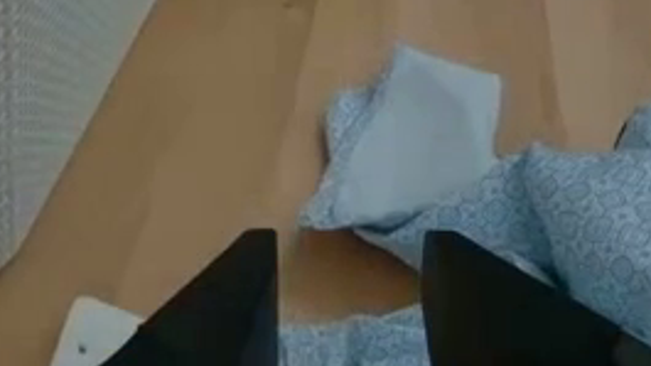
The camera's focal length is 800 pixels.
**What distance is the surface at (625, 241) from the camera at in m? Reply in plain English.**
By my estimate, the surface at (625, 241) is 0.229 meters from the camera.

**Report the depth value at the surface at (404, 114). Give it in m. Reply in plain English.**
Looking through the camera, the surface at (404, 114) is about 0.328 meters away.

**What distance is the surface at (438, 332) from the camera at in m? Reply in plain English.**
The distance between the lens and the surface at (438, 332) is 0.098 meters.

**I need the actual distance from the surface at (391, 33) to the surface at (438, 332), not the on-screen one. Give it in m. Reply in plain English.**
The distance separating the surface at (391, 33) and the surface at (438, 332) is roughly 0.315 meters.

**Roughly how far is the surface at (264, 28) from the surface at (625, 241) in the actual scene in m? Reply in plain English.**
As the crow flies, the surface at (264, 28) to the surface at (625, 241) is 0.208 meters.

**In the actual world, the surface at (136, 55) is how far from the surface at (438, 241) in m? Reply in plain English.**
Measured point to point, the surface at (136, 55) and the surface at (438, 241) are 0.268 meters apart.

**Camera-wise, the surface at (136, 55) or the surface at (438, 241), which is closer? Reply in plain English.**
For the surface at (136, 55) versus the surface at (438, 241), closer to the camera is the surface at (438, 241).

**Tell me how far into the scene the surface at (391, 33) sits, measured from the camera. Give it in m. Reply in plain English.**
The surface at (391, 33) lies at roughly 0.399 meters from the camera.

